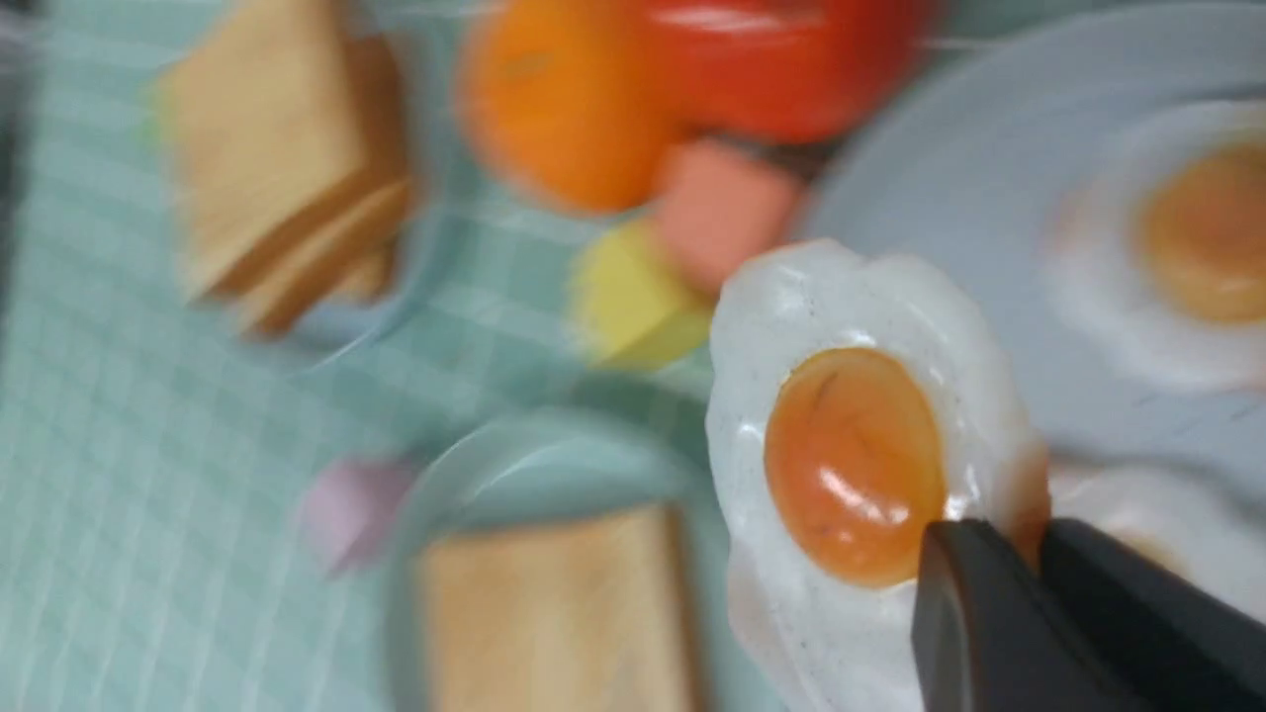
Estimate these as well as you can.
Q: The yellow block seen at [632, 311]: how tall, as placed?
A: Approximately 4.0 cm
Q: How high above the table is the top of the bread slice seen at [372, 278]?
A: Approximately 2.3 cm
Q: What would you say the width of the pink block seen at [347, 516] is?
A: Approximately 3.9 cm
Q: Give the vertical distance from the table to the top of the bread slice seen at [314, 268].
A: Approximately 4.1 cm
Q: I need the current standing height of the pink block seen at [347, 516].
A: Approximately 3.5 cm
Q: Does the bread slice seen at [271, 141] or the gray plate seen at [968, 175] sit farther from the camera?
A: The bread slice
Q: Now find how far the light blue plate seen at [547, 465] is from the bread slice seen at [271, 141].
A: Approximately 17.3 cm
